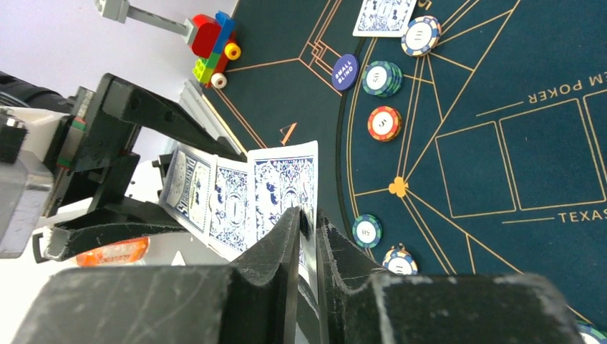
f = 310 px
Give the depth of the box at (x=182, y=179) relative to the camera. (in cm) Leave out the unit.
25.3
I need to know which is nearer the camera, the surface at (x=380, y=43) or the surface at (x=588, y=185).
surface at (x=588, y=185)
How far are the box at (x=182, y=179) and the surface at (x=533, y=117) from each other (cm)? Leave out the unit.
31.5
Find the depth of the surface at (x=436, y=221). (in cm) Leave out the unit.
34.1
